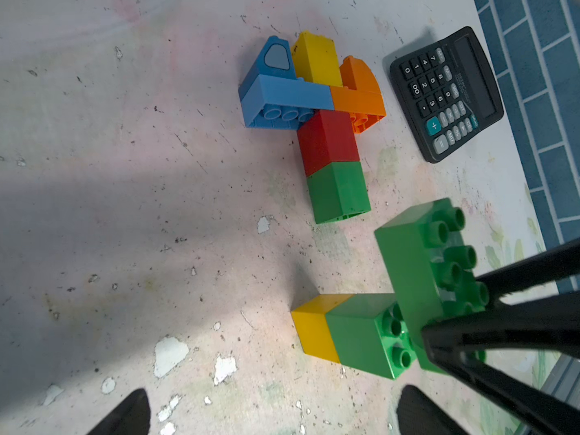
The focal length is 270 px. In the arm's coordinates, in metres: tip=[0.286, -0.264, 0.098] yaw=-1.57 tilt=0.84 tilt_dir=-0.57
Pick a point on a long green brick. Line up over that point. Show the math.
Long green brick: pixel (336, 184)
Going straight down, the gripper lands at: (201, 351)
Error right in the image ≈ 0.083 m
Error up in the image ≈ 0.106 m
Image right, in the arm's axes = (cos(yaw), sin(yaw)) = (cos(-1.57), sin(-1.57)) = (0.001, -1.000)
Image up, in the arm's axes = (-sin(yaw), cos(yaw)) = (1.000, 0.001)
Move = error right × image right + error up × image up = 0.083 × (0.001, -1.000) + 0.106 × (1.000, 0.001) = (0.106, -0.083) m
Goal = tip + move = (0.286, -0.264) + (0.106, -0.083) = (0.392, -0.347) m
Distance to move = √(0.106² + (-0.083)²) = 0.135 m
Lined up already (within 0.02 m)? 0.135 ≥ 0.02, so no
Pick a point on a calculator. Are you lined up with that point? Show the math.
Calculator: pixel (444, 84)
Going straight down, the gripper lands at: (201, 351)
Error right in the image ≈ 0.270 m
Error up in the image ≈ 0.264 m
Image right, in the arm's axes = (cos(yaw), sin(yaw)) = (cos(-1.57), sin(-1.57)) = (0.001, -1.000)
Image up, in the arm's axes = (-sin(yaw), cos(yaw)) = (1.000, 0.001)
Move = error right × image right + error up × image up = 0.270 × (0.001, -1.000) + 0.264 × (1.000, 0.001) = (0.264, -0.270) m
Goal = tip + move = (0.286, -0.264) + (0.264, -0.270) = (0.550, -0.534) m
Distance to move = √(0.264² + (-0.270)²) = 0.378 m
Lined up (within 0.02 m)? 0.378 ≥ 0.02, so no
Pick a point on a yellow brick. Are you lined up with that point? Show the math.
Yellow brick: pixel (314, 55)
Going straight down, the gripper lands at: (201, 351)
Error right in the image ≈ 0.064 m
Error up in the image ≈ 0.199 m
Image right, in the arm's axes = (cos(yaw), sin(yaw)) = (cos(-1.57), sin(-1.57)) = (0.001, -1.000)
Image up, in the arm's axes = (-sin(yaw), cos(yaw)) = (1.000, 0.001)
Move = error right × image right + error up × image up = 0.064 × (0.001, -1.000) + 0.199 × (1.000, 0.001) = (0.199, -0.064) m
Goal = tip + move = (0.286, -0.264) + (0.199, -0.064) = (0.485, -0.328) m
Distance to move = √(0.199² + (-0.064)²) = 0.209 m
Lined up (within 0.02 m)? 0.209 ≥ 0.02, so no
